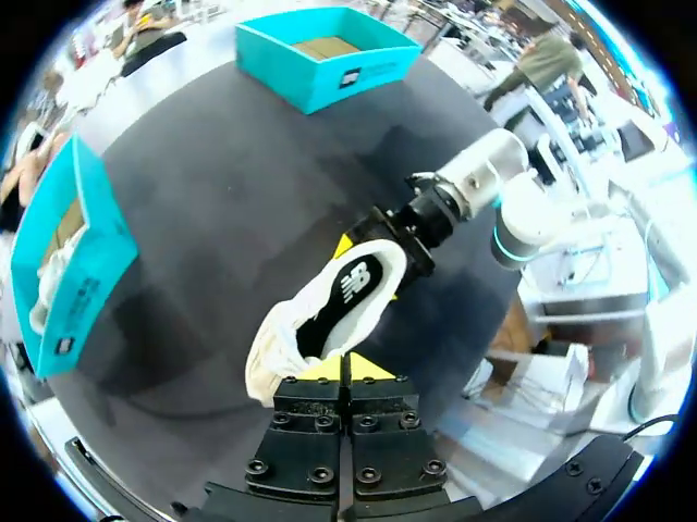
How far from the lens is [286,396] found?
2.99 inches

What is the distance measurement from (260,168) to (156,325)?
0.33 m

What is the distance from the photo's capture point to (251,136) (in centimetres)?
36.0

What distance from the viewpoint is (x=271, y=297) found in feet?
1.10

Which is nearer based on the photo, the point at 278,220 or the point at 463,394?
the point at 278,220

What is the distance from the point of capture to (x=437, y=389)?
38.5 centimetres

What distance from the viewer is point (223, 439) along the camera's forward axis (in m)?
0.27

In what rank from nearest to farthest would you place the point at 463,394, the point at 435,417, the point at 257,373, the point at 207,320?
the point at 257,373
the point at 207,320
the point at 435,417
the point at 463,394

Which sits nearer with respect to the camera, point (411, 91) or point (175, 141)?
point (175, 141)

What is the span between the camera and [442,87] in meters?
0.55

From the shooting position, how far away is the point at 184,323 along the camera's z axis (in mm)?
290

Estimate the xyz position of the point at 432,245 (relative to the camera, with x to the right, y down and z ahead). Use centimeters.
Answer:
(11.4, -2.8, 29.0)

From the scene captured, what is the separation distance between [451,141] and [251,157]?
48.8 cm

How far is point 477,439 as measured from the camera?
1.488ft

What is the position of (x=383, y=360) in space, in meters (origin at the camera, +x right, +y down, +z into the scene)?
(0.063, 0.161, 0.366)

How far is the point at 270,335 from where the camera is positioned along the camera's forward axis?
0.28 meters

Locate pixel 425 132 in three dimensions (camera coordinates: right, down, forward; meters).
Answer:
(0.194, -0.332, 0.477)

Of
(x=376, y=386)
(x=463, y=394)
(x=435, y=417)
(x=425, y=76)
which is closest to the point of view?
(x=376, y=386)

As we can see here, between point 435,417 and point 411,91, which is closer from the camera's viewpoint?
point 435,417

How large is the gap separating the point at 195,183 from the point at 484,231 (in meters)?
0.61

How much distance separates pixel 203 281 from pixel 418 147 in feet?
1.68

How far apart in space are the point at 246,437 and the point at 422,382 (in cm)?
33.4

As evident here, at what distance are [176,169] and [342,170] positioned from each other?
31.8 cm
